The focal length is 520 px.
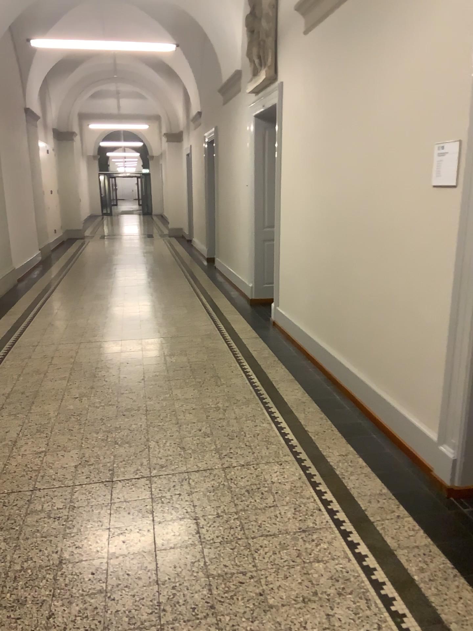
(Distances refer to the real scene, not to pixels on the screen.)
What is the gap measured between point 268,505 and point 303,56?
3.73m

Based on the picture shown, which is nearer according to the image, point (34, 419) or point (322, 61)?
point (34, 419)

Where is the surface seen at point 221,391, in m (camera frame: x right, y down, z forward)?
(-0.10, 0.63, 3.95)

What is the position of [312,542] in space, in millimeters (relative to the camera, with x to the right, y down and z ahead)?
(340, 1026, 2291)

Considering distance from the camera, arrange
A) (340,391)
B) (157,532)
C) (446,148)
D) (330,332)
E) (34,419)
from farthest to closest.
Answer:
(330,332) → (340,391) → (34,419) → (446,148) → (157,532)

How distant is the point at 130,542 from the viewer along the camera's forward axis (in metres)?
2.30

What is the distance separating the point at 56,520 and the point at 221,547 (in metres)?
0.80

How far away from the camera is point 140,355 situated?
4.79 m

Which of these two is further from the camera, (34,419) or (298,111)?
(298,111)

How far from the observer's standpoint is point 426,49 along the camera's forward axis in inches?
107

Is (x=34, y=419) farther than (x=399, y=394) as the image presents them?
Yes

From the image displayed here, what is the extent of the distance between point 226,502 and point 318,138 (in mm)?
3011

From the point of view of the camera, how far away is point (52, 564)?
7.11 ft

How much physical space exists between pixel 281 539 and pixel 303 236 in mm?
3018

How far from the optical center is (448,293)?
2566 millimetres

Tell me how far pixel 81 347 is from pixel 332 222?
2.62m

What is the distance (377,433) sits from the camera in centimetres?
328

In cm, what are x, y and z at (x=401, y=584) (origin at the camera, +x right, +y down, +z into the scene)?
(65, 108, 205)

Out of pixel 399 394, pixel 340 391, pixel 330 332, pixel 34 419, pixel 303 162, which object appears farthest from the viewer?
pixel 303 162

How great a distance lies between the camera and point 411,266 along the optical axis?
2.96 m

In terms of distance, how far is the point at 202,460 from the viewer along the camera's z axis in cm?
298

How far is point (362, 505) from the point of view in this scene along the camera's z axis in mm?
2547

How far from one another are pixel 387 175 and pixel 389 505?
1.90m
